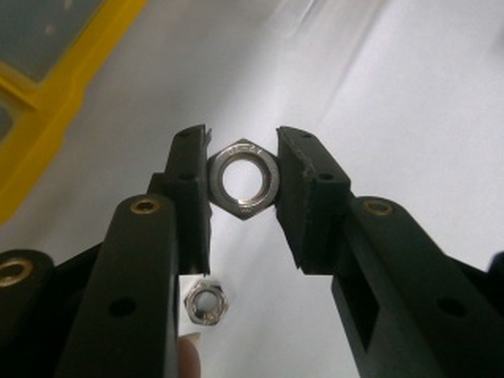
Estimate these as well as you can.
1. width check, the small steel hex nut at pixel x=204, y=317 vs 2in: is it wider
No.
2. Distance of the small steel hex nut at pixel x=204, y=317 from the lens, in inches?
7.2in.
